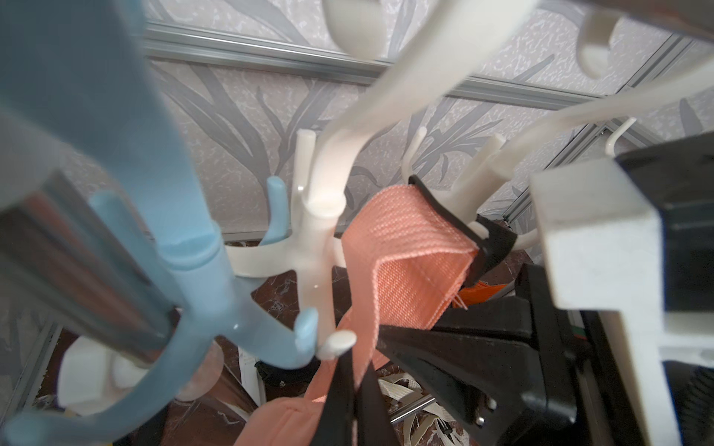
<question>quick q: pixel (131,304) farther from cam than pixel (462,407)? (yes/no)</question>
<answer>No</answer>
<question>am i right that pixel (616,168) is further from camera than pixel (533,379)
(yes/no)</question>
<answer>No</answer>
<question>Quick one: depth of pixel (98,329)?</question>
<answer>~2.6 inches</answer>
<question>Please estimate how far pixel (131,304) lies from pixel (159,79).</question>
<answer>~16.2 inches</answer>
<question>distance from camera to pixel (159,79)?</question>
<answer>~13.9 inches</answer>
